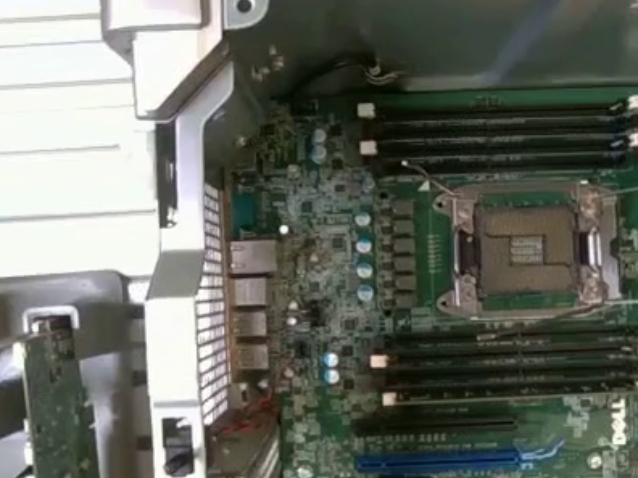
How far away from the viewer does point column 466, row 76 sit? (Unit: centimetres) 34.3 centimetres
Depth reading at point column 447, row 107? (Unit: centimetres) 35.9 centimetres
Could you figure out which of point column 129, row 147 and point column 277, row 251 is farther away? point column 129, row 147
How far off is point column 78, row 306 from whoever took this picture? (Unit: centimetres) 34.5 centimetres
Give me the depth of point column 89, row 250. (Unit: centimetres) 38.9 centimetres
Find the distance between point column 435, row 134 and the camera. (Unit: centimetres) 35.4 centimetres
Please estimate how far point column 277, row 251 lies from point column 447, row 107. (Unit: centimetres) 12.5 centimetres
